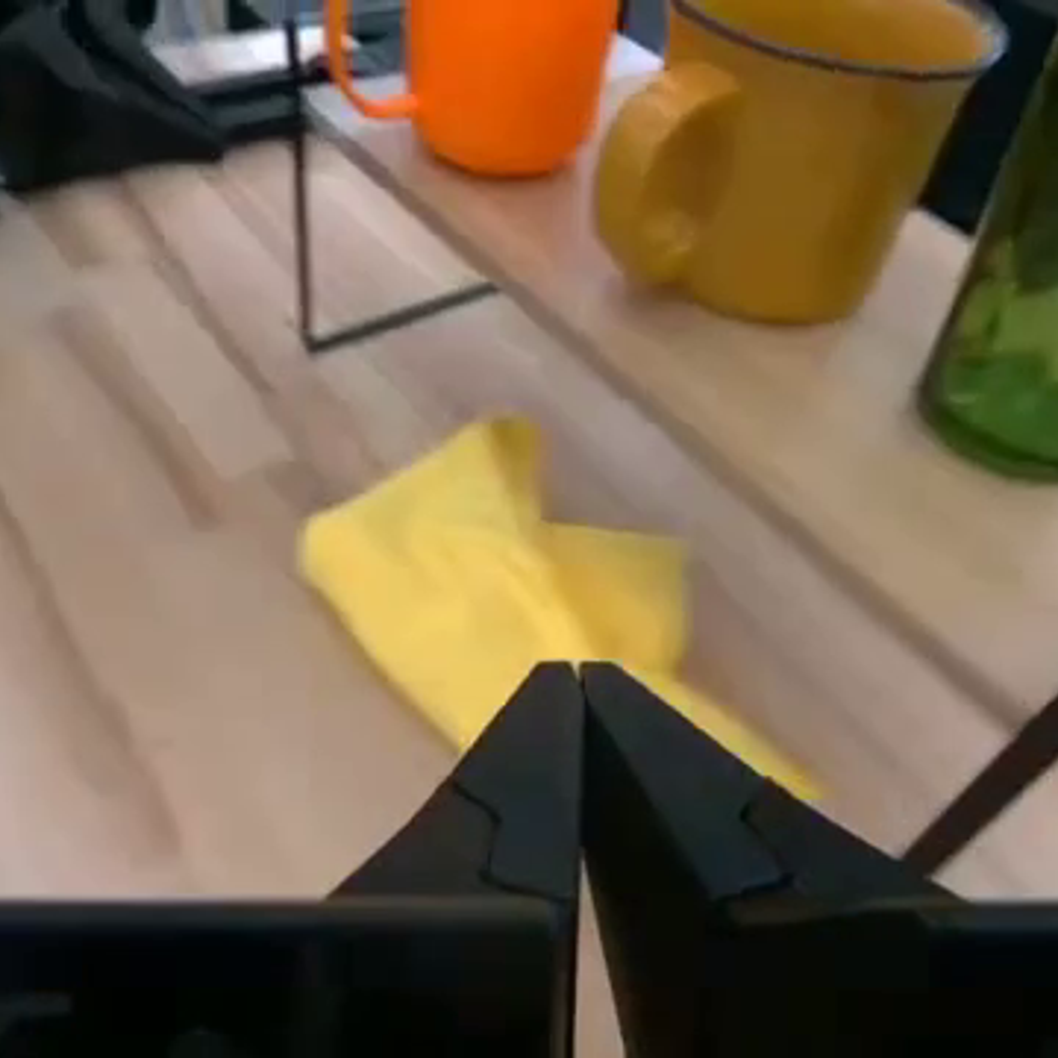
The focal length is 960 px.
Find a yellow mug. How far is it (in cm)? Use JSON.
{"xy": [771, 148], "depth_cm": 29.8}
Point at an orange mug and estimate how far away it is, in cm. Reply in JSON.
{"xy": [509, 57], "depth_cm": 36.0}
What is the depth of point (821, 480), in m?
0.299
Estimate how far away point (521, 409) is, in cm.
53.7
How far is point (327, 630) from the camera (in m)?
0.421
